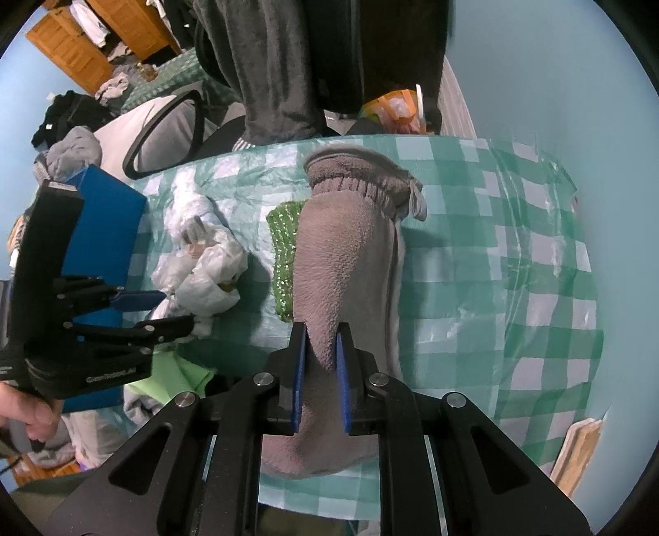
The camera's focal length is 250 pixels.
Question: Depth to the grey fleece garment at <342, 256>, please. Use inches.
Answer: approximately 5.0 inches

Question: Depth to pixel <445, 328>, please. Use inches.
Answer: approximately 7.2 inches

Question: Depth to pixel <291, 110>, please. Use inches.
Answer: approximately 18.2 inches

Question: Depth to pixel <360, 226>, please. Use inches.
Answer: approximately 5.1 inches

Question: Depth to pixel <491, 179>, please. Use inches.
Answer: approximately 7.8 inches

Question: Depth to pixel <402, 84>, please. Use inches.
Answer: approximately 30.5 inches

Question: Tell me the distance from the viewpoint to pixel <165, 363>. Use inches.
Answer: approximately 7.3 inches

